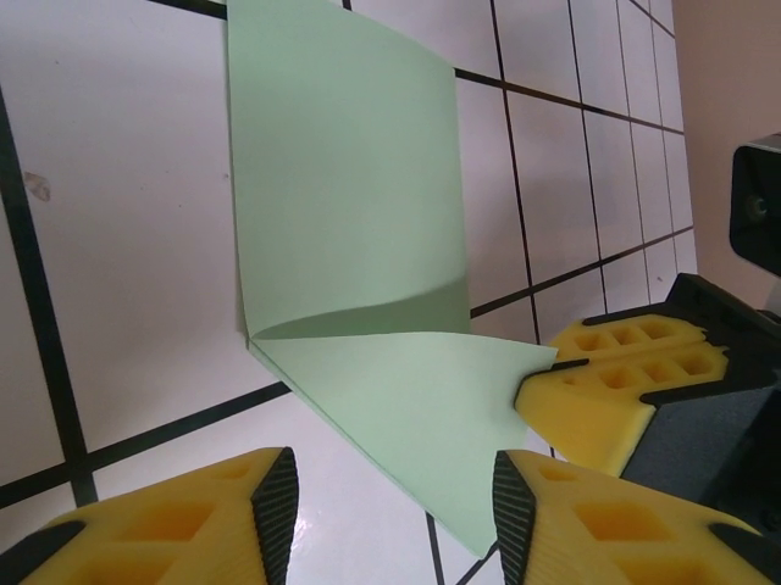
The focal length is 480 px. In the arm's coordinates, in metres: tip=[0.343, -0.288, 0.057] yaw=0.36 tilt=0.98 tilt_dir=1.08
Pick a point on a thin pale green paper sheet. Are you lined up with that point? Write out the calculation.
Thin pale green paper sheet: pixel (345, 128)
Going straight down, the gripper lands at: (257, 440)
Offset right in the image ≈ 0.027 m
Offset up in the image ≈ 0.094 m
Image right, in the arm's axes = (cos(yaw), sin(yaw)) = (cos(0.36), sin(0.36)) = (0.936, 0.352)
Image up, in the arm's axes = (-sin(yaw), cos(yaw)) = (-0.352, 0.936)
Move = offset right * image right + offset up * image up = 0.027 * (0.936, 0.352) + 0.094 * (-0.352, 0.936) = (-0.008, 0.097) m
New position = tip + move = (0.343, -0.288) + (-0.008, 0.097) = (0.335, -0.191) m
Length of the move = sqrt((-0.008)^2 + 0.097^2) = 0.097 m
Lined up (within 0.02 m)? 0.097 >= 0.02, so no
